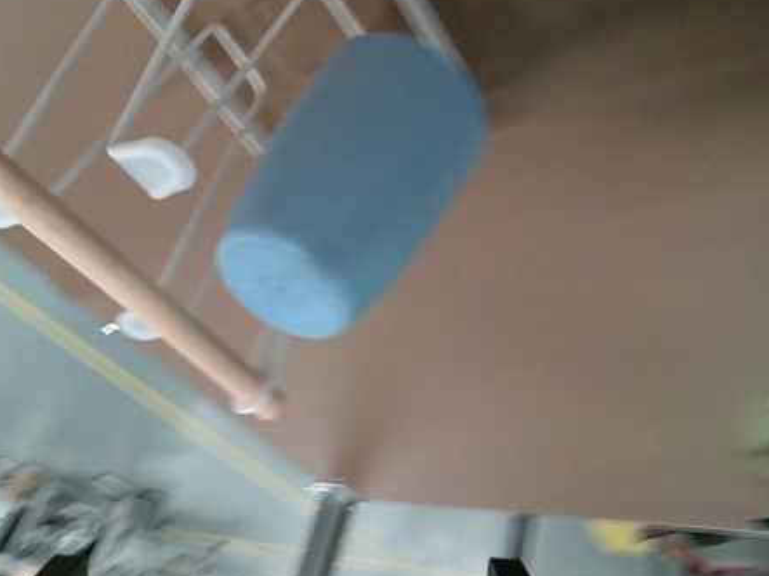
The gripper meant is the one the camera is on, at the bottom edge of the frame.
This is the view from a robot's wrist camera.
In the image from the wrist camera, what shift lines the gripper up on the light-blue cup (cm)? No need to be exact.
Answer:
right 3 centimetres, up 11 centimetres
Forward distance along the tool axis, fingertips to the light-blue cup (cm)? No need to be exact.
Answer:
7 centimetres
